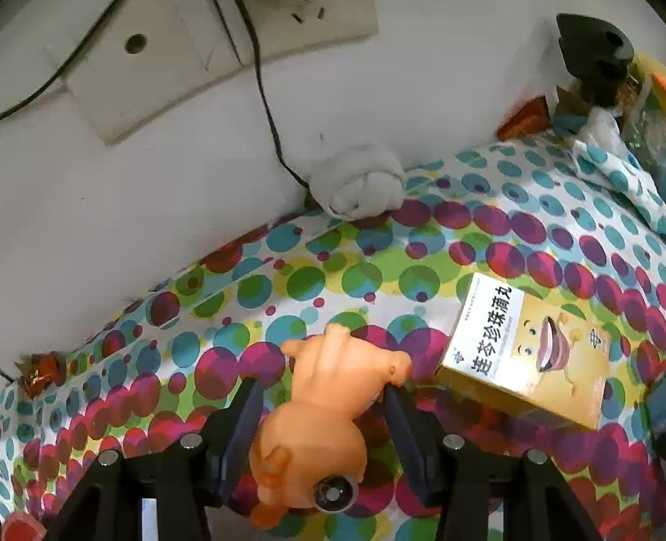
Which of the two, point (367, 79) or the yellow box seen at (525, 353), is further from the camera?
point (367, 79)
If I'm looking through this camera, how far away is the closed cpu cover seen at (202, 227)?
not in this picture
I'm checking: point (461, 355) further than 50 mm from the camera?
yes
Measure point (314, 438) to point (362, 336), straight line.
75 mm
